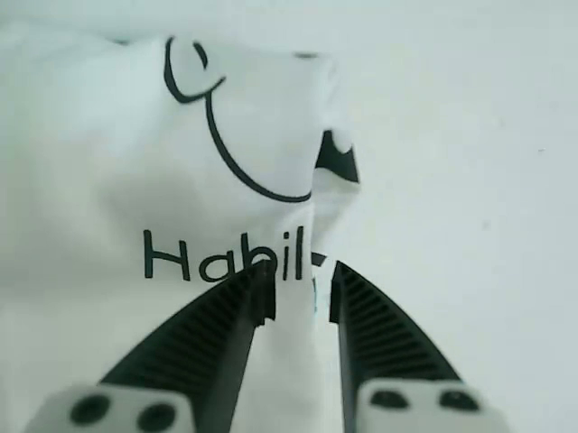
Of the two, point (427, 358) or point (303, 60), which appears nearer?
point (427, 358)

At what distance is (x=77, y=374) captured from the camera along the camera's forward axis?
0.150m

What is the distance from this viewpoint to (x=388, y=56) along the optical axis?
181 mm

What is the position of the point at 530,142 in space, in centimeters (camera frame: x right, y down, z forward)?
(11.3, -3.6, 19.8)

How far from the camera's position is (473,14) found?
0.605ft

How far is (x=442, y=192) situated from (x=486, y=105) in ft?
0.147

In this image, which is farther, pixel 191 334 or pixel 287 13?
pixel 287 13

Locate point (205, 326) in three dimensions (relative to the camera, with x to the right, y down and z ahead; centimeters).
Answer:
(-2.1, 2.5, 9.4)

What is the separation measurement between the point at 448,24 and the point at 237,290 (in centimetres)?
15.4

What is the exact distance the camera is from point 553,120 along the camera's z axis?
0.651 ft

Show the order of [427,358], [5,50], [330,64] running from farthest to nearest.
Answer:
[330,64] > [5,50] > [427,358]

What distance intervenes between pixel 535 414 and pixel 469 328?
0.217 ft

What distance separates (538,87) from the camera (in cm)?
19.5

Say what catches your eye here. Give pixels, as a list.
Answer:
- white shirt (136, 180)

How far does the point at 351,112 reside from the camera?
0.182 metres

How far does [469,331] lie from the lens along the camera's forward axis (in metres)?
0.207

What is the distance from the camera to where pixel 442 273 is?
20.1 cm
